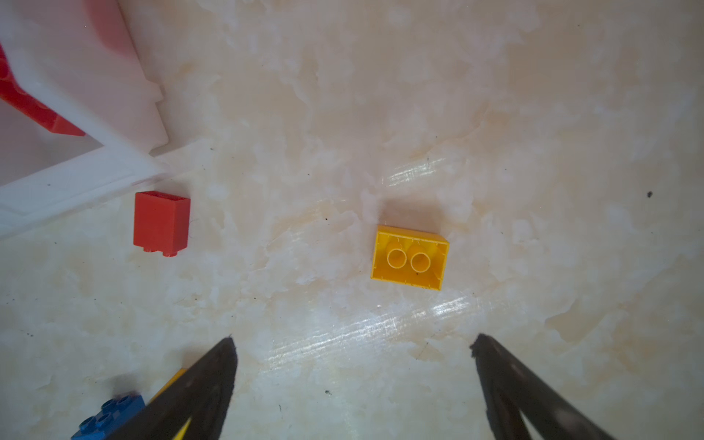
Q: If a pointer landed on the blue brick at [121, 410] when it was meant for the yellow cube at [409, 261], which direction would correct it, right or left?
(A) right
(B) left
A: (A) right
Q: In a mirror-image copy of the picture, is the yellow cube at [409, 261] farther left than the blue brick at [121, 410]?
(A) yes
(B) no
A: (A) yes
Q: Treated as a south-up map, would the blue brick at [121, 410] lie to the north of the yellow cube at [409, 261]?
(A) no
(B) yes
A: (B) yes
